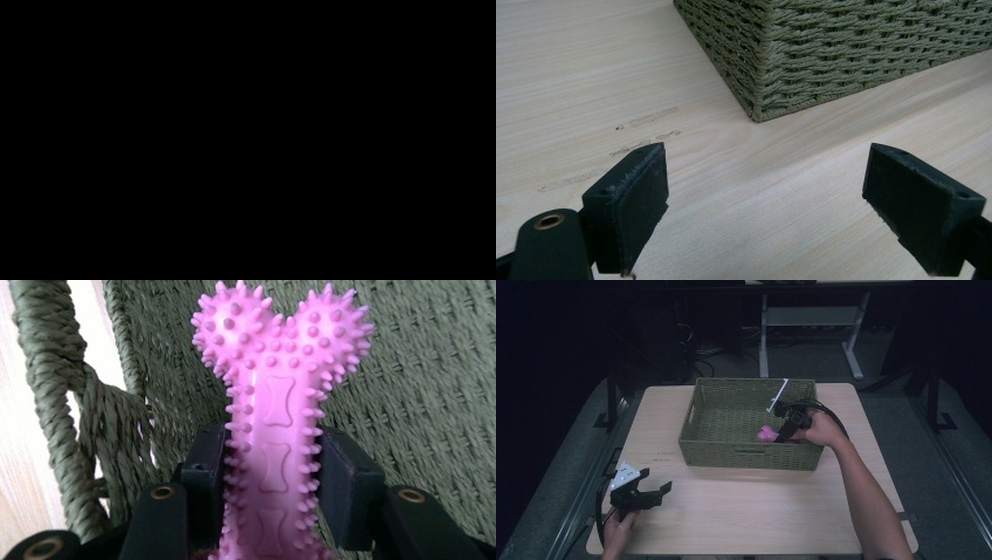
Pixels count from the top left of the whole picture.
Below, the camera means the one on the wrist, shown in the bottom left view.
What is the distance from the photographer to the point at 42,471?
0.200 m

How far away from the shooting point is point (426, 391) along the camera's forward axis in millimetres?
165

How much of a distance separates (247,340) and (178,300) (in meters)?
0.133

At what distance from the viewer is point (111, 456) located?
8.3 cm

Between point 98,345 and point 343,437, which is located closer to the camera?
point 343,437

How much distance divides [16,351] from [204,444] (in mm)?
212

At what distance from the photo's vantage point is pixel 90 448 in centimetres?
7.5

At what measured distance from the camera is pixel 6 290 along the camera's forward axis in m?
0.210

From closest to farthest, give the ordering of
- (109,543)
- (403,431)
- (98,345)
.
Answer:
(109,543) → (403,431) → (98,345)

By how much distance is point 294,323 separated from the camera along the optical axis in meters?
0.076

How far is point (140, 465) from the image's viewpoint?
0.081m

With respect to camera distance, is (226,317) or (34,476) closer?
(226,317)

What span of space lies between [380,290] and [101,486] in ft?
0.591

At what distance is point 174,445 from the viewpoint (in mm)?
129

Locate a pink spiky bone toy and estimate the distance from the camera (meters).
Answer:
(278, 399), 0.074 meters

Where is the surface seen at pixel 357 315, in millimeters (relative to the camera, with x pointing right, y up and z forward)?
(29, 28, 76)

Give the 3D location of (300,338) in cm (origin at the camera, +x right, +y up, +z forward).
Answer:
(1.4, 2.1, 7.5)

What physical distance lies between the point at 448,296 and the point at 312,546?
0.170 meters
